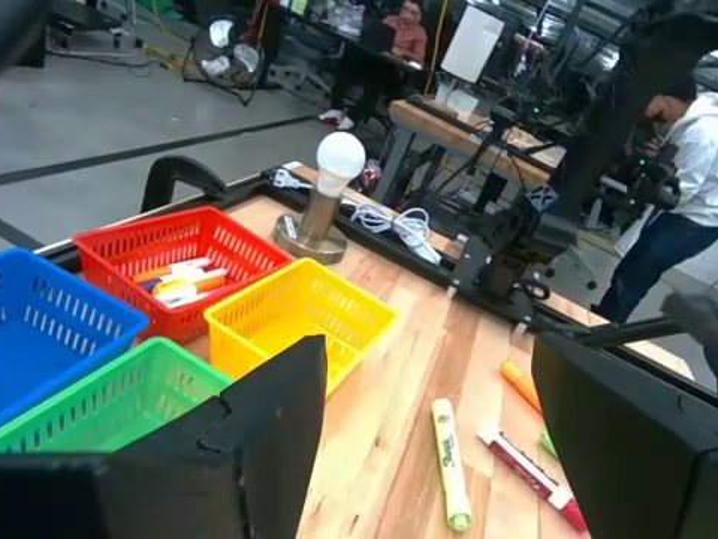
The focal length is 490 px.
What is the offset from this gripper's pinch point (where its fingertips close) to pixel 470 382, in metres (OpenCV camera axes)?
(0.102, 0.101, 0.403)

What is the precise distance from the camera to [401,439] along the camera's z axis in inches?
16.06

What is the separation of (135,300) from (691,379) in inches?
28.91

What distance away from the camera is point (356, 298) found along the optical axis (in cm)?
47.7

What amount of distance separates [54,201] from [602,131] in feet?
7.108

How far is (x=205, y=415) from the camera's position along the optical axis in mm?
69

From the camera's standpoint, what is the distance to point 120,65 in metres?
3.934

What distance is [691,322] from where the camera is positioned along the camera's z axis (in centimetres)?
33.6

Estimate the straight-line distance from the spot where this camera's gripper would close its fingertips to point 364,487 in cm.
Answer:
28.5

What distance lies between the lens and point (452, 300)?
66.2 centimetres

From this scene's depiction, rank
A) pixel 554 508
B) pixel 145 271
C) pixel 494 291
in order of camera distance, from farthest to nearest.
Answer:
pixel 494 291
pixel 145 271
pixel 554 508

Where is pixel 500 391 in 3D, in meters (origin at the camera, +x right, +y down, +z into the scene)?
(0.154, 0.133, 0.518)

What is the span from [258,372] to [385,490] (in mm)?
314

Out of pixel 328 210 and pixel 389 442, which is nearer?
pixel 389 442

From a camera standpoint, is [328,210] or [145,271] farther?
[328,210]

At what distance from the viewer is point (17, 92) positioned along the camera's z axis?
283.5 cm

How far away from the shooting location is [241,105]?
419.0 cm

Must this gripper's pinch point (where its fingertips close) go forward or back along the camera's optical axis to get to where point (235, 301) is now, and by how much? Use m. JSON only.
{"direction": "forward", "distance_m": 0.286}

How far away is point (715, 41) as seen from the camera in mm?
463

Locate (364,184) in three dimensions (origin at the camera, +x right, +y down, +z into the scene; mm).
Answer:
(30, -428, 2471)

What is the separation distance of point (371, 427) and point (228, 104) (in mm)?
4135

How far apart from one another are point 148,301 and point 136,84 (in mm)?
3869

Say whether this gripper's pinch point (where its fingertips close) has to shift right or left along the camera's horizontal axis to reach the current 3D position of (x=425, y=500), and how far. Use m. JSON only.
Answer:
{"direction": "right", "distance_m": 0.034}

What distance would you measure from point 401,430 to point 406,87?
415.4 centimetres

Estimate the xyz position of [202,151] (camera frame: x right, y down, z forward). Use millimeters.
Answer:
(-965, -728, 3075)

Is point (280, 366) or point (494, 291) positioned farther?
point (494, 291)

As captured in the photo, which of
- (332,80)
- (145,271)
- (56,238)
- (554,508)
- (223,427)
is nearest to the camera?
(223,427)
